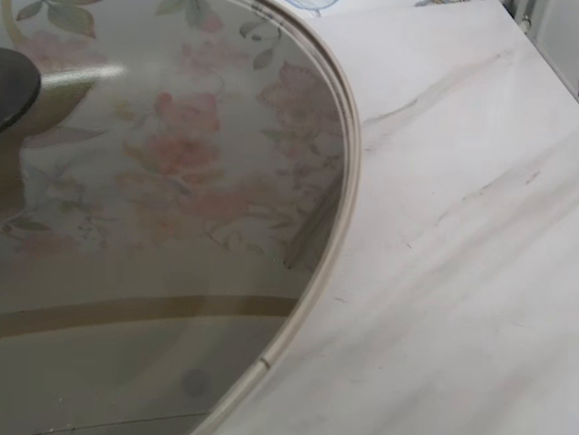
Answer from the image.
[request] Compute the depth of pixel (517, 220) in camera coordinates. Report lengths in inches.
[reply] 10.6 in
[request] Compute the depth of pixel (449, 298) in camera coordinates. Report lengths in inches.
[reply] 9.4 in
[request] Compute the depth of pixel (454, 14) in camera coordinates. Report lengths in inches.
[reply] 16.9 in
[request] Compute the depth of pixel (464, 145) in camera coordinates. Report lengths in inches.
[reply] 12.5 in
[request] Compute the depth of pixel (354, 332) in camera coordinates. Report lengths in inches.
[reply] 9.2 in
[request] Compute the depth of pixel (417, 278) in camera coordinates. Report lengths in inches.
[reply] 9.9 in
